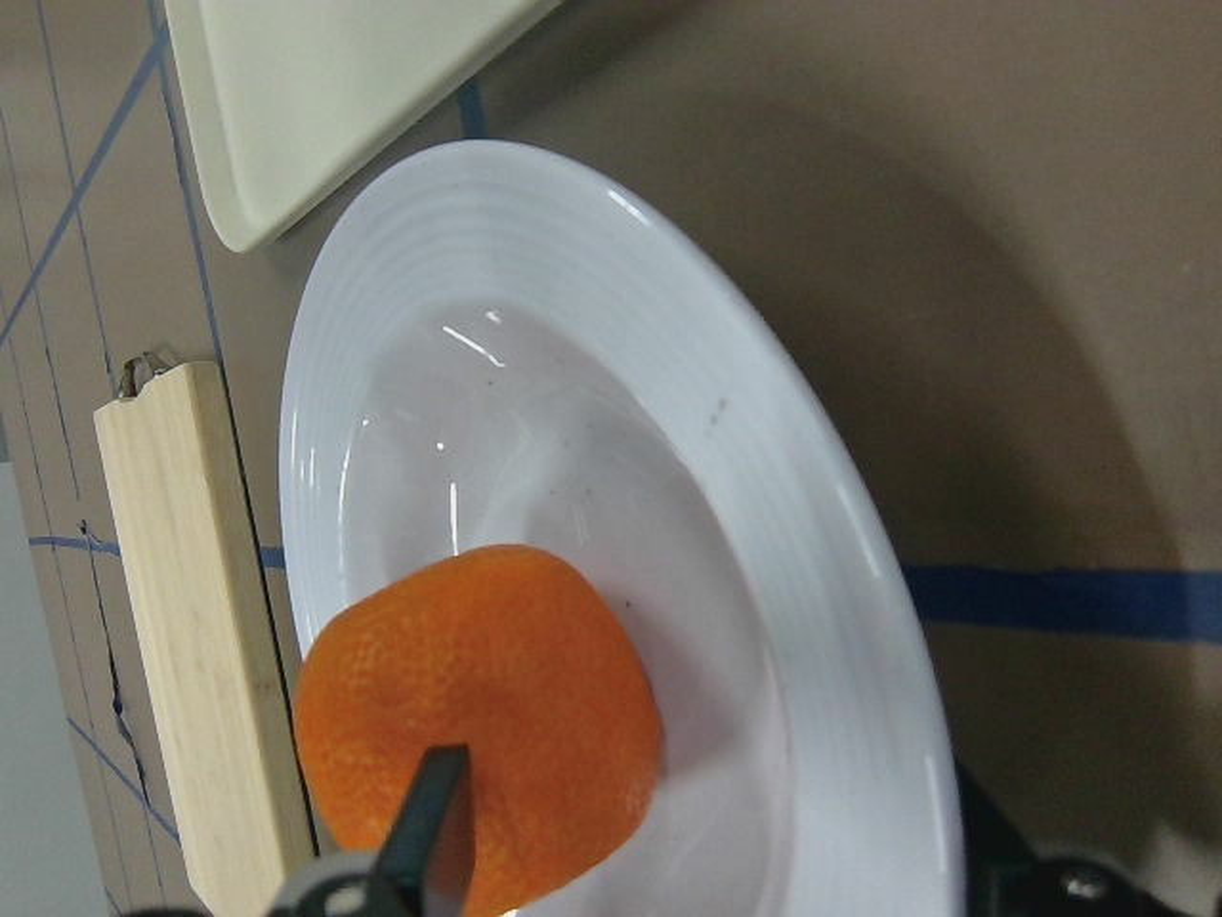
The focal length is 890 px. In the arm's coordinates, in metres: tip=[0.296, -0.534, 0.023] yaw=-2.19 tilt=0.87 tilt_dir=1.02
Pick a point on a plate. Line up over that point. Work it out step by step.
Plate: at (524, 363)
Where the gripper would land: (749, 744)
Gap right in the image ≈ -0.055 m
Gap up in the image ≈ 0.072 m
Image right, in the arm's axes = (cos(yaw), sin(yaw)) = (cos(-2.19), sin(-2.19)) = (-0.580, -0.814)
Image up, in the arm's axes = (-sin(yaw), cos(yaw)) = (0.814, -0.580)
Move = gap right * image right + gap up * image up = -0.055 * (-0.580, -0.814) + 0.072 * (0.814, -0.580) = (0.091, 0.003) m
Goal = tip + move = (0.296, -0.534) + (0.091, 0.003) = (0.387, -0.531) m
Length of the move = sqrt(0.091^2 + 0.003^2) = 0.091 m
Lined up before moving (within 0.02 m)? 0.091 >= 0.02, so no
